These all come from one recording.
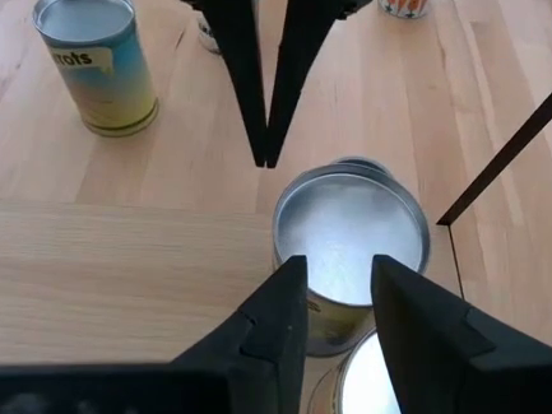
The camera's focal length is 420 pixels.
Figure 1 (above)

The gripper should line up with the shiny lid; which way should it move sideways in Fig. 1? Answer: Left.
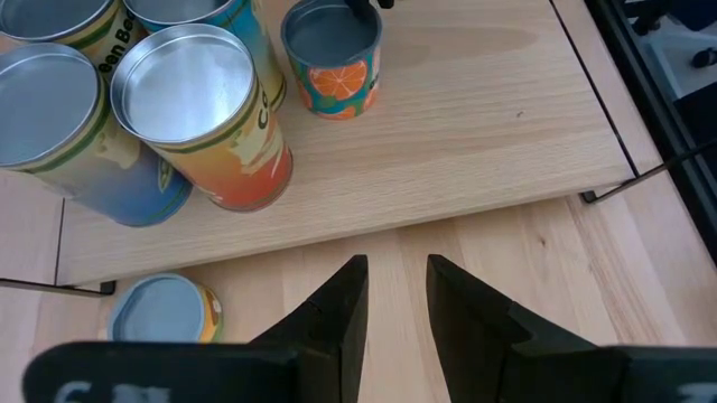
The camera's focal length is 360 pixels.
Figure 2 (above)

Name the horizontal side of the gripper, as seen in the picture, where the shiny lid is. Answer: Left.
